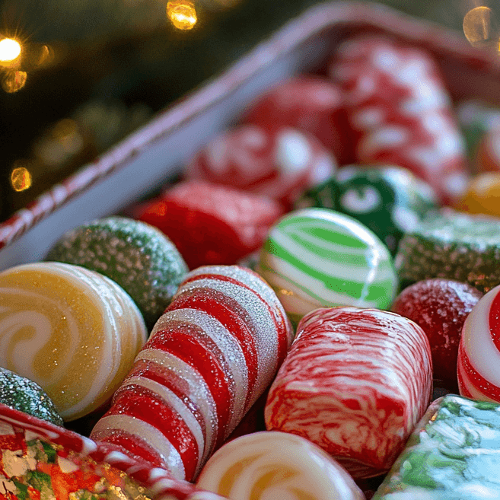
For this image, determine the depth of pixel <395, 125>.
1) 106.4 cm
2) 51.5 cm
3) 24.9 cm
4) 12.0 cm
3
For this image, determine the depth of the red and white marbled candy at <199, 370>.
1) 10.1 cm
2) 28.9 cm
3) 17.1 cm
3
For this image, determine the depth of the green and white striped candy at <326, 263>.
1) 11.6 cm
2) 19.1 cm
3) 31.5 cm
2
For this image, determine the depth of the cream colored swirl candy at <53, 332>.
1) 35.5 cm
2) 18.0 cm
2
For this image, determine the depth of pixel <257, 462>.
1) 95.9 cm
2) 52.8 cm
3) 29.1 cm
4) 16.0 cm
4
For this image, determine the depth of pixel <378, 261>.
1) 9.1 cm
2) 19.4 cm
2
